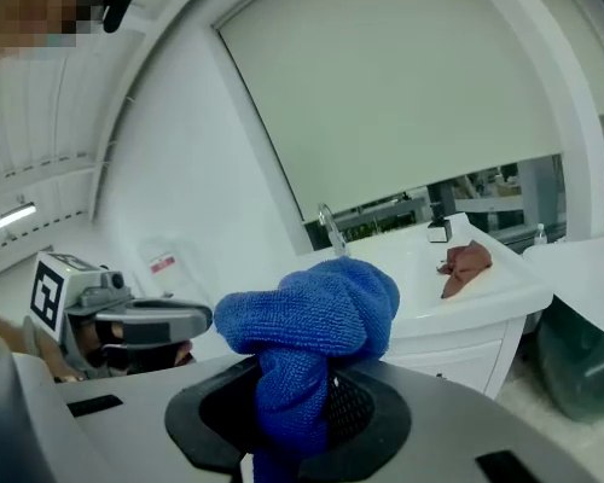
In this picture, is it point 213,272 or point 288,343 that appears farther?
point 213,272

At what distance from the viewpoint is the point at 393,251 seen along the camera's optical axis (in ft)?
2.12

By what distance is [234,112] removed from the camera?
79.5cm

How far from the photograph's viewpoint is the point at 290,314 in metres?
0.07

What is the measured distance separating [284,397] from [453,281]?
0.43 m

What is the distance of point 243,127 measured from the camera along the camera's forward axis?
80.4cm

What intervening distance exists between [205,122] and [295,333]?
1181 millimetres

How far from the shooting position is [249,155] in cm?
85.0

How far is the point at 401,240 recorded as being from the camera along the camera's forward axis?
0.67 m

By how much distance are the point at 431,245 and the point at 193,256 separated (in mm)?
1393

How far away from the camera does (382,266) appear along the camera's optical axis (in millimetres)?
610

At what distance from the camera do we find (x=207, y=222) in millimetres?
1056

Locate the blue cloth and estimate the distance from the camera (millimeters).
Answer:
(313, 308), 72 millimeters

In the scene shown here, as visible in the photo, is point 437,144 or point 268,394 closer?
point 268,394

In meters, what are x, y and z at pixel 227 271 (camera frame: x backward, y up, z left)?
(-1.118, -0.191, 0.486)

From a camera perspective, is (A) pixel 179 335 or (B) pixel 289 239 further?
(B) pixel 289 239

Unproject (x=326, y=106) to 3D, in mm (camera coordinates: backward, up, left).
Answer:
(-804, 669, -132)

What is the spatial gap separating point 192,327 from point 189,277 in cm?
132.5
